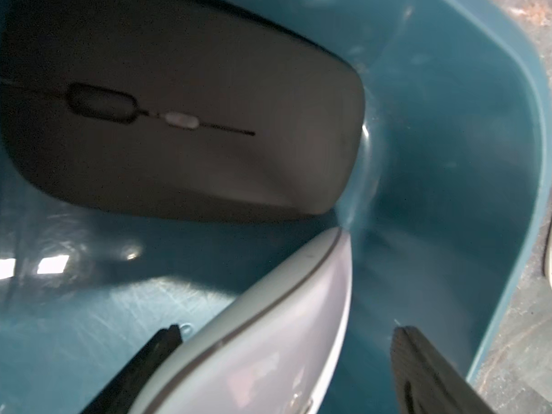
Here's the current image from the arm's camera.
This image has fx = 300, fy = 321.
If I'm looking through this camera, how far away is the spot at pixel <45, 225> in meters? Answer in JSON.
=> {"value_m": 0.096}
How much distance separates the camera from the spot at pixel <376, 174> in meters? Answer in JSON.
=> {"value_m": 0.135}
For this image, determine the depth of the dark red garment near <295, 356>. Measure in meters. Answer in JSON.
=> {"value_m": null}
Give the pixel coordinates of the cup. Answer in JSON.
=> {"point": null}
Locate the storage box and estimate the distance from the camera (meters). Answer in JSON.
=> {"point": [525, 124], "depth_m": 0.080}
